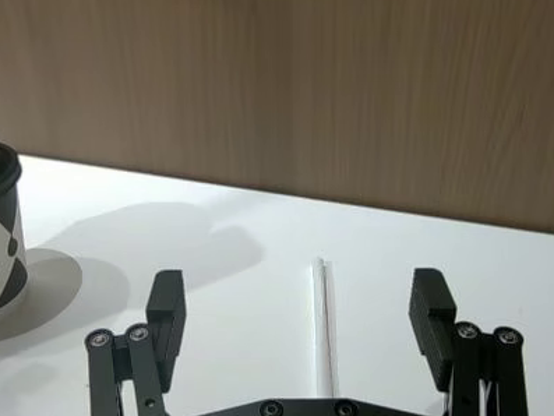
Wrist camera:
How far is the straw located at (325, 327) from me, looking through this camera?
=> 13.3 inches
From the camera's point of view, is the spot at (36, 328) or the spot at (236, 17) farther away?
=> the spot at (236, 17)
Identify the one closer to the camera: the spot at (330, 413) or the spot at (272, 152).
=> the spot at (330, 413)
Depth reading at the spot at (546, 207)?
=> 16.1 inches
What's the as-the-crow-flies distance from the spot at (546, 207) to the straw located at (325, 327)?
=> 7.8 inches
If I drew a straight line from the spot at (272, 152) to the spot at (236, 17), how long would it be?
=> 4.5 inches
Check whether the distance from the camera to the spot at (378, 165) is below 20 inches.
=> yep
